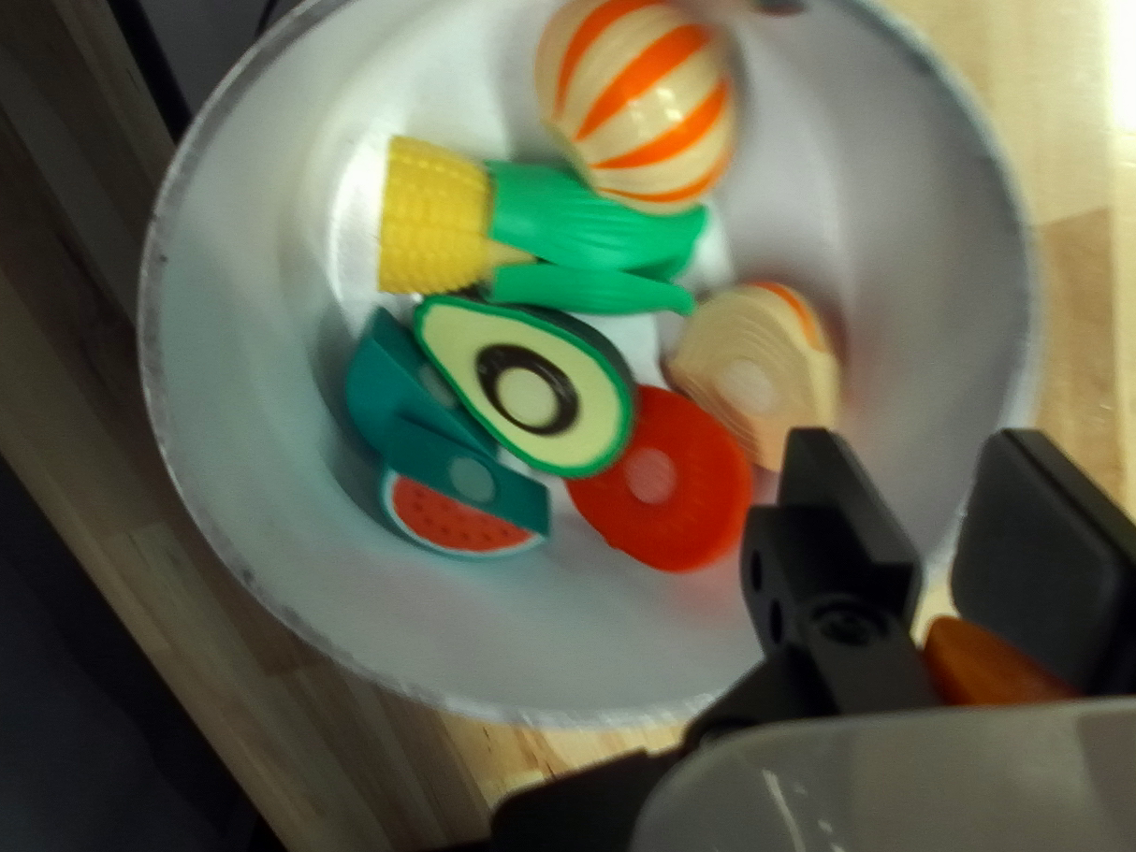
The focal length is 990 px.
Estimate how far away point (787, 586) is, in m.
0.127
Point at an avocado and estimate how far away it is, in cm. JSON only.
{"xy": [529, 364], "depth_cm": 26.5}
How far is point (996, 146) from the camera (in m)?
0.178
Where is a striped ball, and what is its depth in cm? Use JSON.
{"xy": [635, 83], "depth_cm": 21.5}
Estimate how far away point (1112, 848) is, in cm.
6.7
